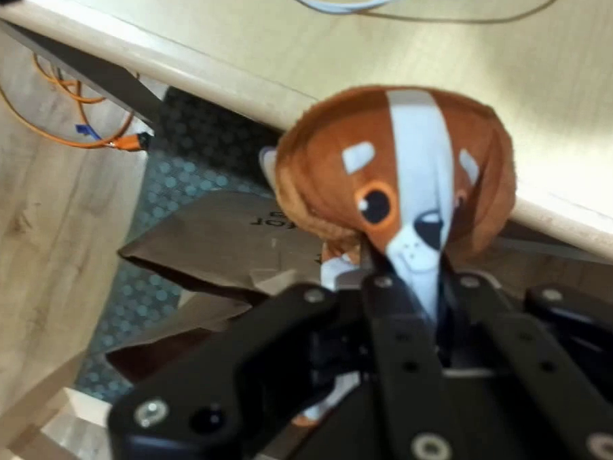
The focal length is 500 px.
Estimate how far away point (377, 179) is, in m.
0.143
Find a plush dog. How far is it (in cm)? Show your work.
Pixel: (391, 162)
Opposite edges: (277, 148), (502, 226)
Apparent span = sqrt((502 - 277)^2 + (226 - 148)^2) = 238 px
Real span ≈ 7.4 cm
Distance = focal length * real span / apparent span = 500 * 7.4 / 238 = 15.5 cm
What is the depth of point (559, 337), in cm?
11.5
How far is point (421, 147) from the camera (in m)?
0.144
